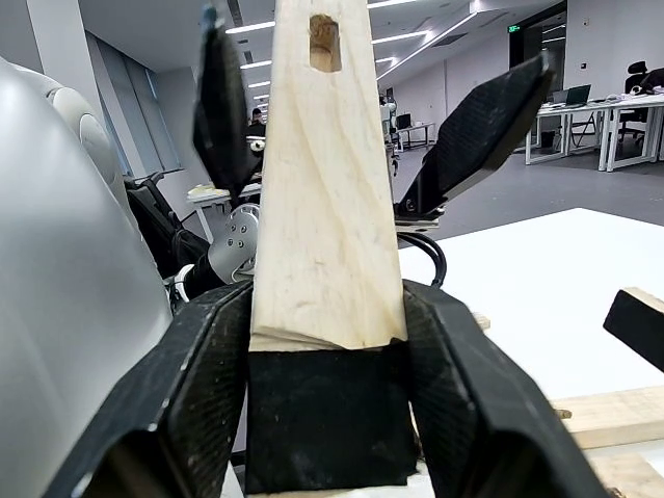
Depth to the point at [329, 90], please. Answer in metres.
0.103 m

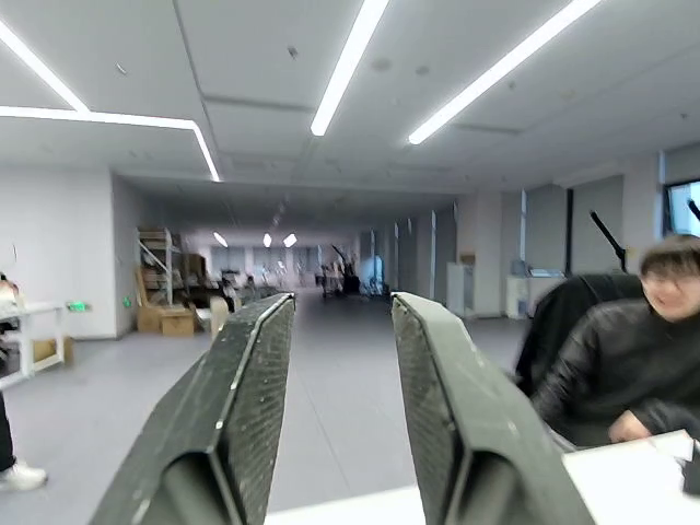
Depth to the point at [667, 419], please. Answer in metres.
0.889 m

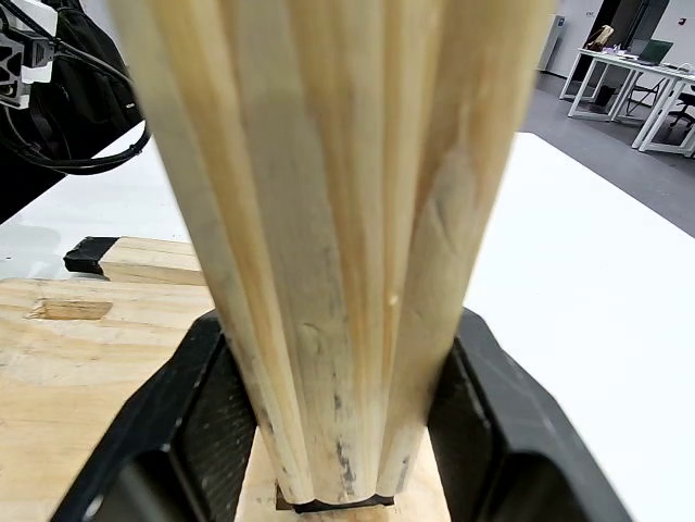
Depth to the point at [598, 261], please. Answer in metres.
0.314 m

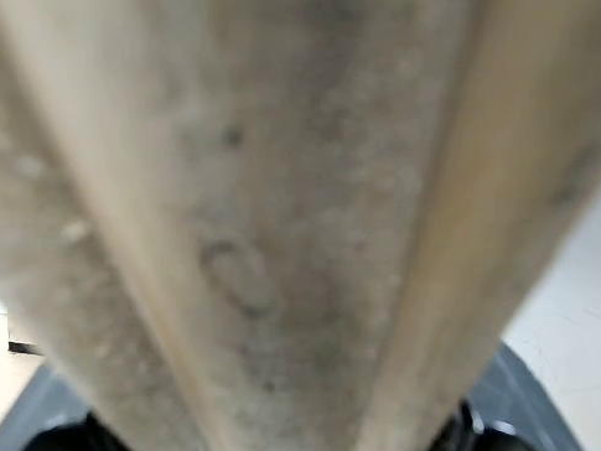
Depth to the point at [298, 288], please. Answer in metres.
0.043 m

